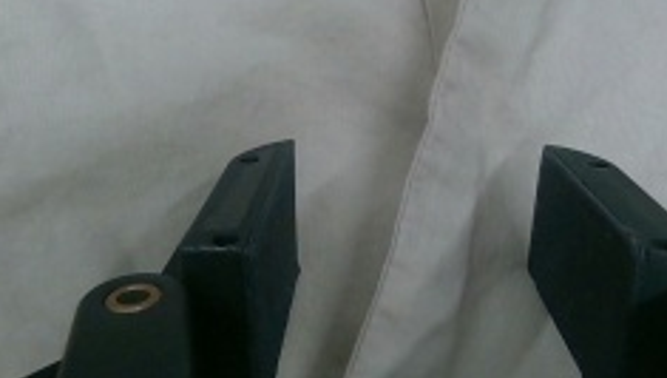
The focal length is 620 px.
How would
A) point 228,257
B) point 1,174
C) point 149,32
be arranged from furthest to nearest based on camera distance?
point 149,32 > point 1,174 > point 228,257

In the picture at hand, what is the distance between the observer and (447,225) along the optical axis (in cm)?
9.6

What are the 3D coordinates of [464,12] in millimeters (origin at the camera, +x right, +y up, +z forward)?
(22, 30, 103)

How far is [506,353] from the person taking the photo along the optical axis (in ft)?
0.316

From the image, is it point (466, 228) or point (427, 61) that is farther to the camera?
point (427, 61)

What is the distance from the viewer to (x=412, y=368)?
91 mm

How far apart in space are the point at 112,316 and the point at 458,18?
0.072m

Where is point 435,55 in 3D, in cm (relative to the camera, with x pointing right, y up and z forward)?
(2.0, 2.6, 11.9)

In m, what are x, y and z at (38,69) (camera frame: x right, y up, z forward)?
(-0.049, 0.020, 0.103)

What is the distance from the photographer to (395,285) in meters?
0.092

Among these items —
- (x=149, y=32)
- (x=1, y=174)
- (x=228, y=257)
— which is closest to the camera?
(x=228, y=257)

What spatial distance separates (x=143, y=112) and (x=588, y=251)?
0.073 m

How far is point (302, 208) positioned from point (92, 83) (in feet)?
0.139

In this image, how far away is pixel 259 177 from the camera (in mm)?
87

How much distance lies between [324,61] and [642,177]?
0.064 metres

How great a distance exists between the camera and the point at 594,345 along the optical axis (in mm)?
79

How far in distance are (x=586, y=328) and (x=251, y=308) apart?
4.5 centimetres

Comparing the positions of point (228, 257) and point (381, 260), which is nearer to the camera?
point (228, 257)

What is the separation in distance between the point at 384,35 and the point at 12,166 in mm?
73

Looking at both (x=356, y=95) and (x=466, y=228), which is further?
(x=356, y=95)

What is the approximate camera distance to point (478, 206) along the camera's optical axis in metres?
0.101

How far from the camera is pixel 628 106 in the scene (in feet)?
0.372

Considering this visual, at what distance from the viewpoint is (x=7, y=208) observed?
0.090 metres
